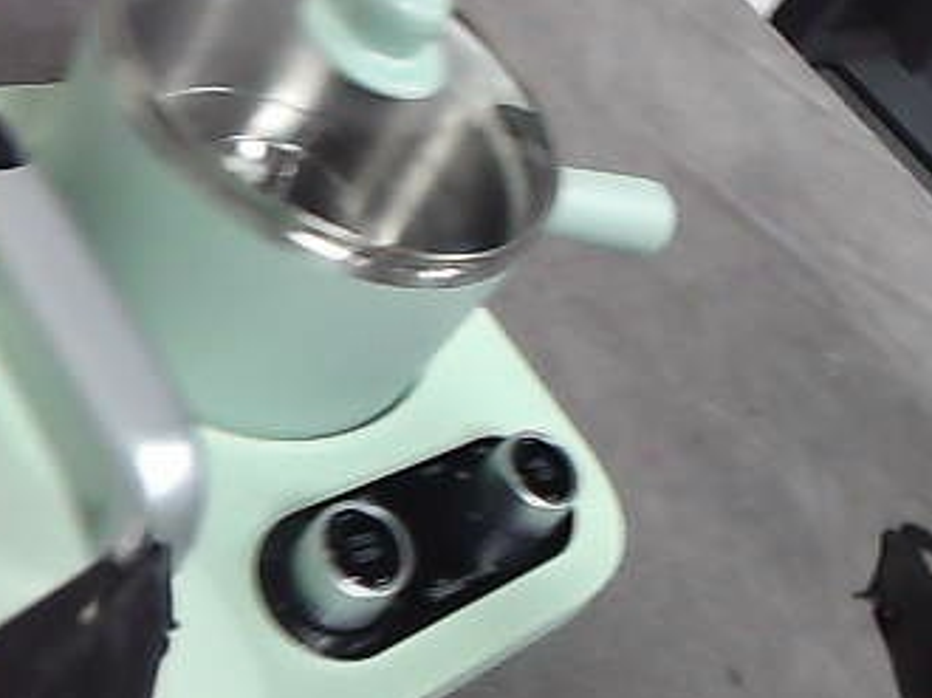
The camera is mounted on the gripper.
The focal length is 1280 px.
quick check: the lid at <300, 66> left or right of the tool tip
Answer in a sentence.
The answer is left.
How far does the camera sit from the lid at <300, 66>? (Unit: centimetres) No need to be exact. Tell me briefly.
40 centimetres.
